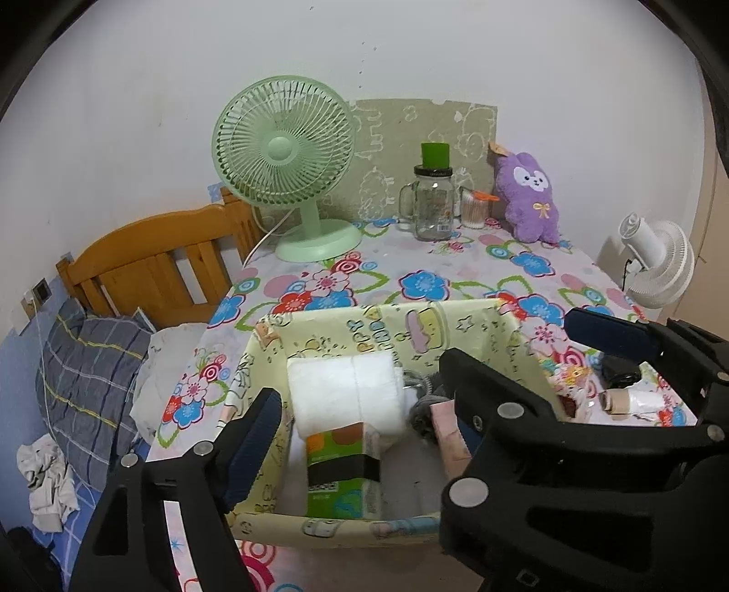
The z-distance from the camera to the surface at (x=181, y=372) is 16 inches.
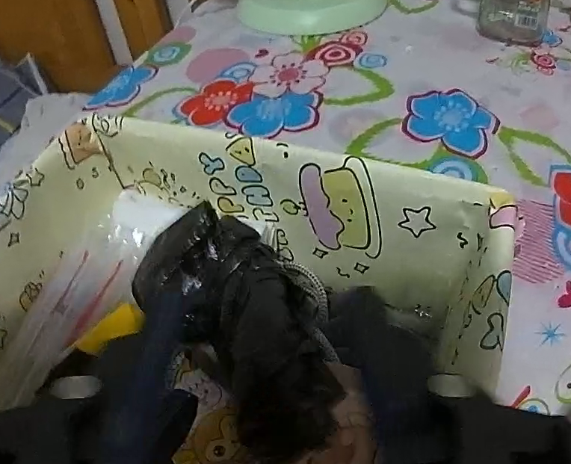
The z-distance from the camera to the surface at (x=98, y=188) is 8 inches.
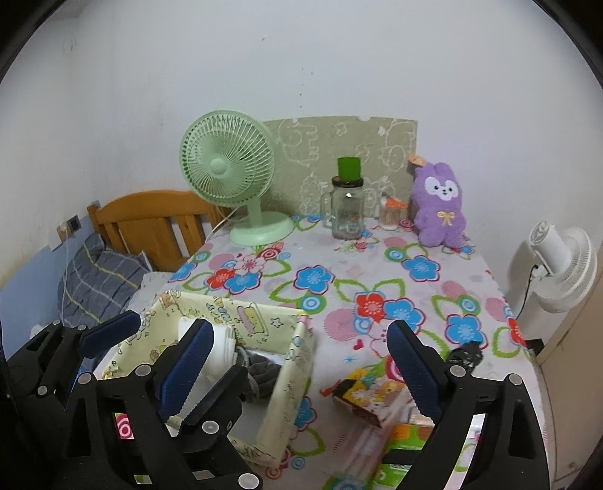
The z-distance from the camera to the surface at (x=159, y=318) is 10 inches.
